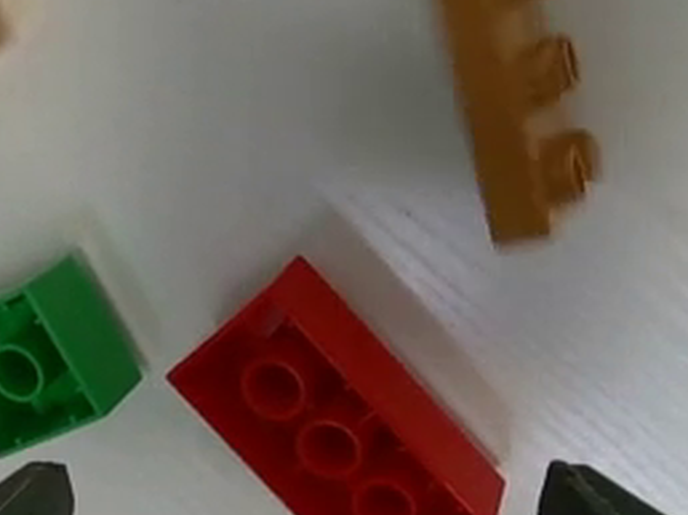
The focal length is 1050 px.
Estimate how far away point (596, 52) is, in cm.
18.1
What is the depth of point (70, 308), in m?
0.22
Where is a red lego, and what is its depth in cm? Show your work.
Pixel: (294, 380)
Endpoints: (280, 498), (411, 376)
Apparent size = sqrt((411 - 280)**2 + (498 - 376)**2) = 179 px
Actual size ~ 3.6 cm
Depth = focal length * actual size / apparent size = 1050 * 3.6 / 179 = 21.1 cm
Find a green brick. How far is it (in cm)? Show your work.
Pixel: (41, 361)
Endpoints: (3, 297), (75, 429)
Apparent size = sqrt((75 - 3)**2 + (429 - 297)**2) = 150 px
Actual size ~ 3.1 cm
Depth = focal length * actual size / apparent size = 1050 * 3.1 / 150 = 21.7 cm
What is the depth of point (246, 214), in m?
0.21
